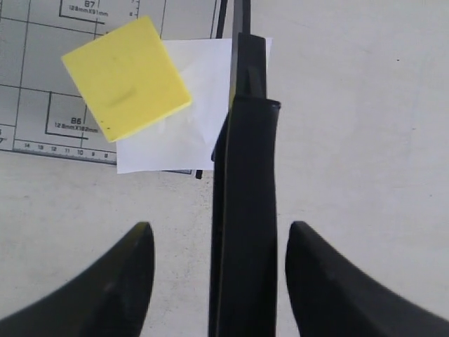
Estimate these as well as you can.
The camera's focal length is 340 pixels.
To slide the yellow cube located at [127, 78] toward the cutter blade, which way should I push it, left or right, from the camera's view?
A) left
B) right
B) right
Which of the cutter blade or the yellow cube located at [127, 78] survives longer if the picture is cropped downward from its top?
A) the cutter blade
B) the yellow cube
A) the cutter blade
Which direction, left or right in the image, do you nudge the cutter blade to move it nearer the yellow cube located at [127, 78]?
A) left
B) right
A) left
